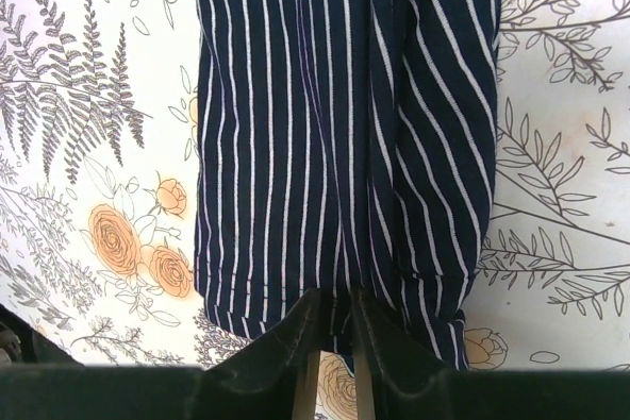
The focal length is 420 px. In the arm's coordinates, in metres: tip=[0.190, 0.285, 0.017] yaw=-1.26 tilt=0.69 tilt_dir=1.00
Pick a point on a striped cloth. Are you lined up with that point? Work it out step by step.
Striped cloth: at (348, 96)
Spot straight below the gripper: (337, 298)
Error right in the image: about 0.007 m
Error up in the image: about 0.069 m
Image right, in the arm's axes = (cos(yaw), sin(yaw)) = (cos(-1.26), sin(-1.26)) = (0.306, -0.952)
Image up, in the arm's axes = (-sin(yaw), cos(yaw)) = (0.952, 0.306)
Move = error right * image right + error up * image up = 0.007 * (0.306, -0.952) + 0.069 * (0.952, 0.306) = (0.068, 0.014) m
Target = tip + move = (0.190, 0.285) + (0.068, 0.014) = (0.258, 0.299) m
Length of the move = sqrt(0.068^2 + 0.014^2) = 0.069 m
Lined up (within 0.02 m)? 0.069 >= 0.02, so no
